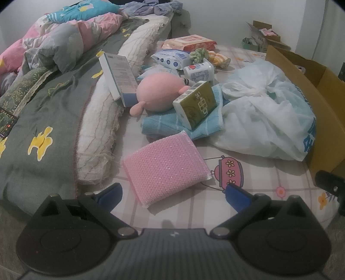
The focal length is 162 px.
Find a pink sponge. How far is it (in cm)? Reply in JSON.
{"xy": [165, 167], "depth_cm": 22.5}
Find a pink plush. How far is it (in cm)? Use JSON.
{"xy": [159, 91], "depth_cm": 27.1}
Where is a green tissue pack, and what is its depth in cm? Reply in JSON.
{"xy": [197, 103], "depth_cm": 26.0}
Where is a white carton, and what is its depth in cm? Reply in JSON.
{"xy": [119, 78], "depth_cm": 29.5}
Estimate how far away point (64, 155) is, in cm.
20.2
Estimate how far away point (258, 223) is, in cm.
6.0
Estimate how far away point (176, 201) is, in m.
0.226
